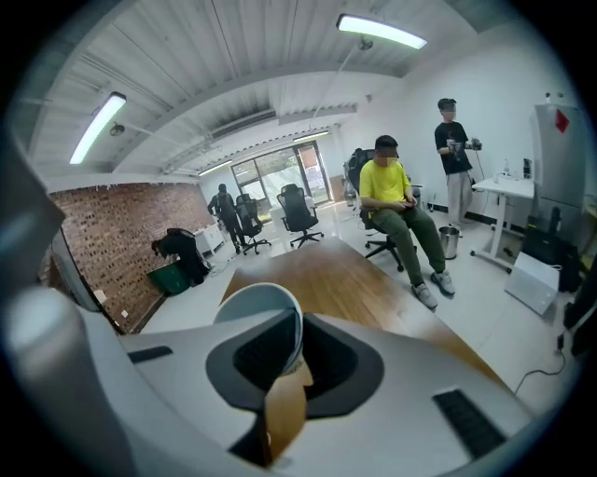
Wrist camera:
Question: If I drew a straight line from the spot at pixel 407,241 to the spot at pixel 198,141, how long would it be, in meters?
Answer: 4.30 meters

Question: Quick check: how far is the spot at pixel 220,149 from the spot at pixel 256,178, in meters?
Answer: 1.87 meters

Question: Okay, the spot at pixel 220,149 versus the spot at pixel 198,141: which one's closer to the camera?
Answer: the spot at pixel 198,141

